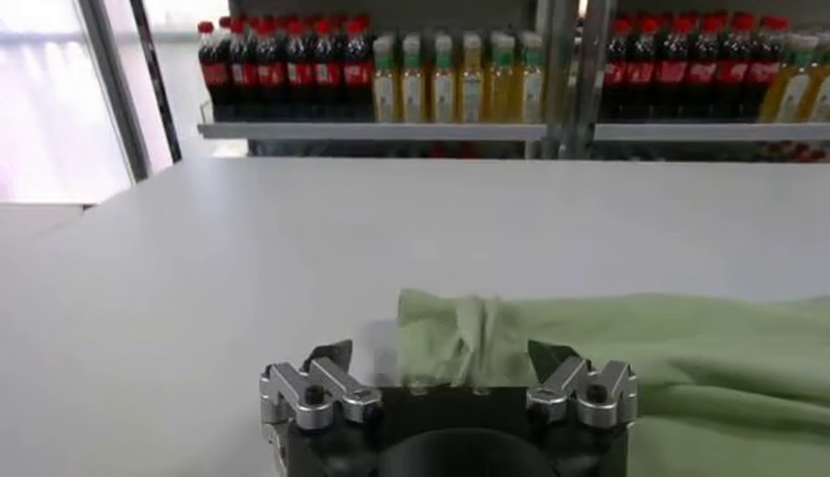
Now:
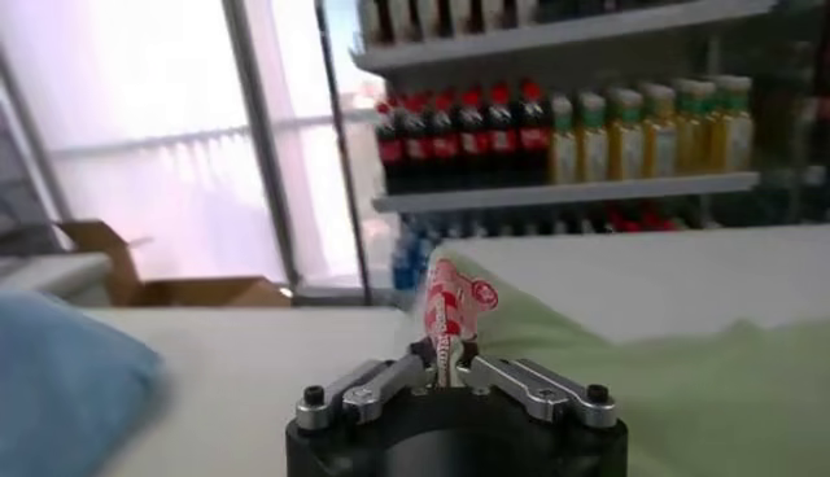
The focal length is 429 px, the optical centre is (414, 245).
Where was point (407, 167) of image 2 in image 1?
[232, 93]
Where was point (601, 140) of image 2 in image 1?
[416, 83]
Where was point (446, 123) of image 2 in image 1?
[271, 51]
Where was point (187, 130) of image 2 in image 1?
[5, 28]
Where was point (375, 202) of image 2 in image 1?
[202, 129]
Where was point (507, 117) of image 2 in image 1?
[329, 51]
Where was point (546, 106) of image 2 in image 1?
[369, 44]
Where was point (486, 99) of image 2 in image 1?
[315, 30]
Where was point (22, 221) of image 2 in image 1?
out of view
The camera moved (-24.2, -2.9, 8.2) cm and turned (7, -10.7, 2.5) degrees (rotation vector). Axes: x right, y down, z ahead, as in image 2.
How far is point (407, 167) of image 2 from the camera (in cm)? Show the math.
In image 1: (232, 93)
Lens distortion: small
Corrected for the turn = (232, 93) rotated by (-7, 10.7, -2.5) degrees = (320, 162)
Disparity in x = 320 - 407 = -87 px
Pixels from centre = 320 - 414 = -94 px
Depth = (focal length * move right - pixels from centre * move ahead) / disparity = (429 * (-24.2) - (-94) * 8.2) / (-87) = (-10381.8 - (-770.8)) / (-87) = -9611 / (-87) = 110.5 cm
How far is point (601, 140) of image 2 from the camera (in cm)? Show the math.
In image 1: (416, 83)
Lens distortion: small
Corrected for the turn = (416, 83) rotated by (-7, 10.7, -2.5) degrees = (490, 137)
Disparity in x = 490 - 601 = -111 px
Pixels from centre = 490 - 414 = 76 px
Depth = (focal length * move right - pixels from centre * move ahead) / disparity = (429 * (-24.2) - 76 * 8.2) / (-111) = (-10381.8 - 623.2) / (-111) = -11005 / (-111) = 99.1 cm
